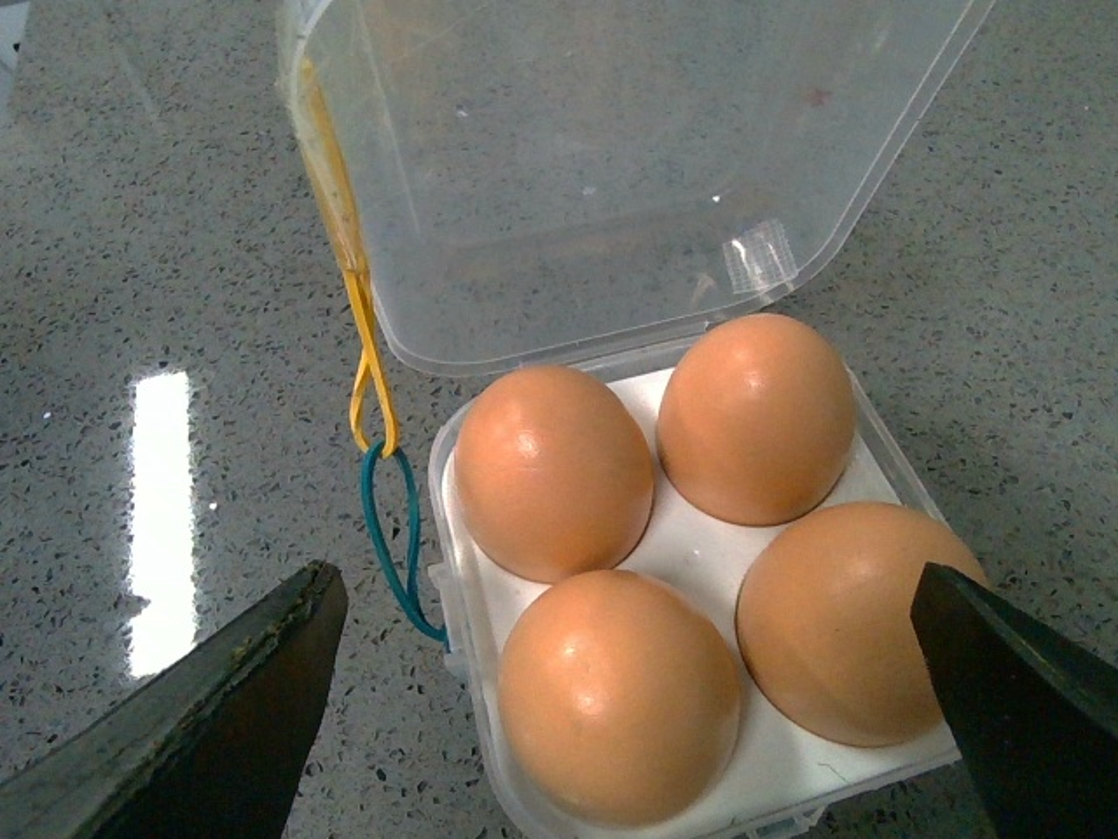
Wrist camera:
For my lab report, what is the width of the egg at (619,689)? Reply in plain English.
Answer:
About 0.040 metres.
